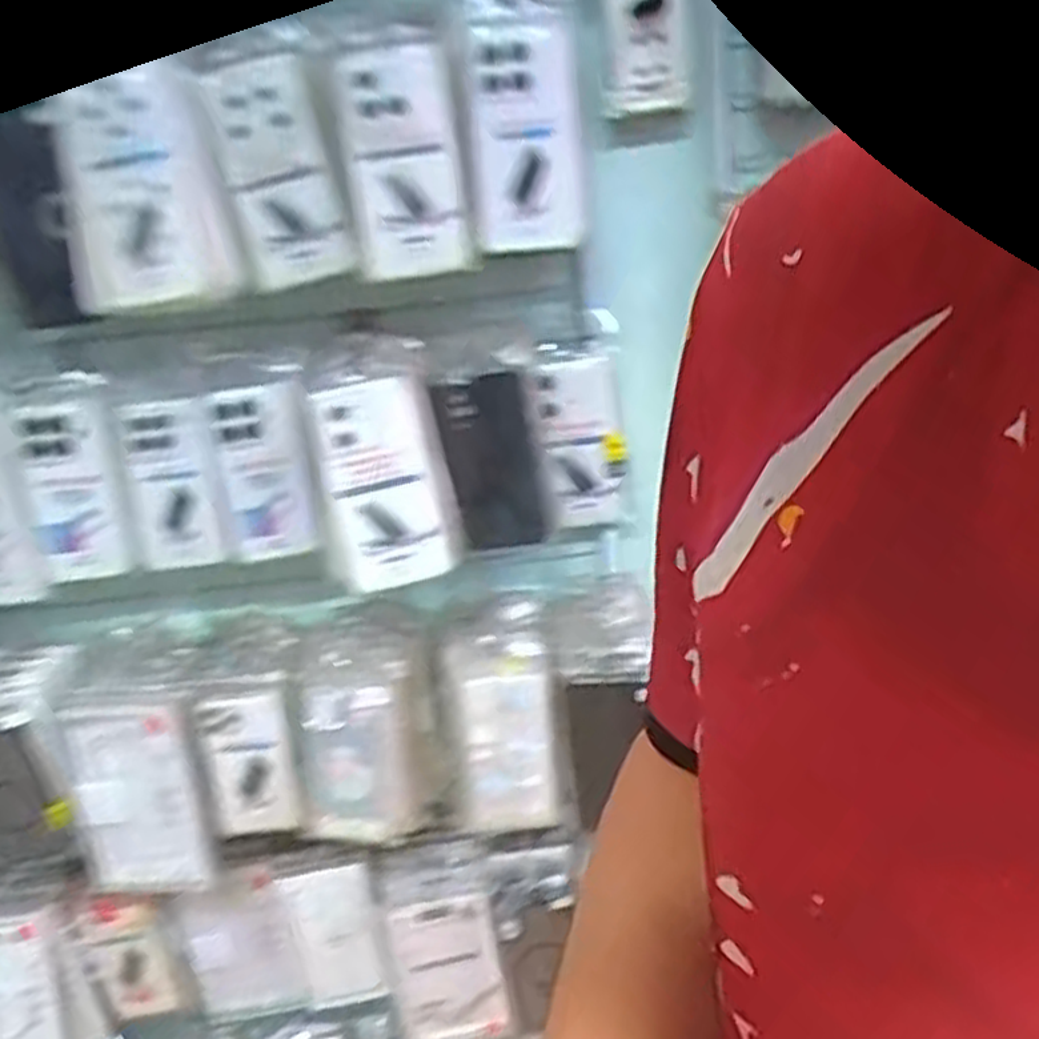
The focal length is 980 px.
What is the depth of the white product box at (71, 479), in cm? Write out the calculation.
Opposite edges: (48, 401), (90, 579)
Actual size ≈ 16.4 cm
Size in pixels = √((90 − 48)² + (579 − 401)²) = 183 px
Depth = focal length × actual size ÷ size in pixels = 980 × 16.4 ÷ 183 = 87.8 cm
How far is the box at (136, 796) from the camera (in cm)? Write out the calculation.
Opposite edges: (123, 702), (157, 892)
Actual size ≈ 18.0 cm
Size in pixels = √((157 − 123)² + (892 − 702)²) = 193 px
Depth = focal length × actual size ÷ size in pixels = 980 × 18.0 ÷ 193 = 91.4 cm
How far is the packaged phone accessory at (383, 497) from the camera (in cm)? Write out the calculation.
Opposite edges: (357, 381), (412, 584)
Actual size ≈ 16.4 cm
Size in pixels = √((412 − 357)² + (584 − 381)²) = 210 px
Depth = focal length × actual size ÷ size in pixels = 980 × 16.4 ÷ 210 = 76.5 cm
